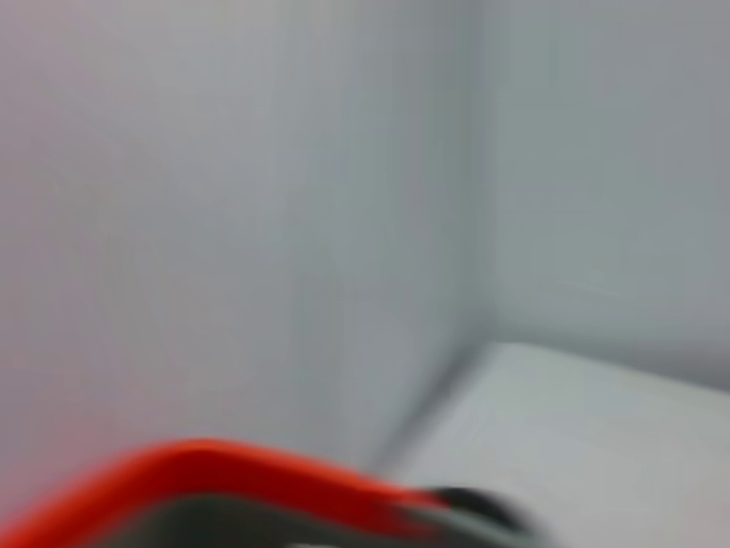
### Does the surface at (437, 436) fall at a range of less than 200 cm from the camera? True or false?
true

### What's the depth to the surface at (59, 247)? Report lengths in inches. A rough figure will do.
15 in

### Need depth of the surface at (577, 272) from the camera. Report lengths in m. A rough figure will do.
0.89 m

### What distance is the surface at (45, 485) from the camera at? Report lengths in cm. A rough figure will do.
41 cm

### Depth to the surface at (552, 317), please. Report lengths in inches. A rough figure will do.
36 in

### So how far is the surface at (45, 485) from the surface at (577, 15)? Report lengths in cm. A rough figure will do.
61 cm

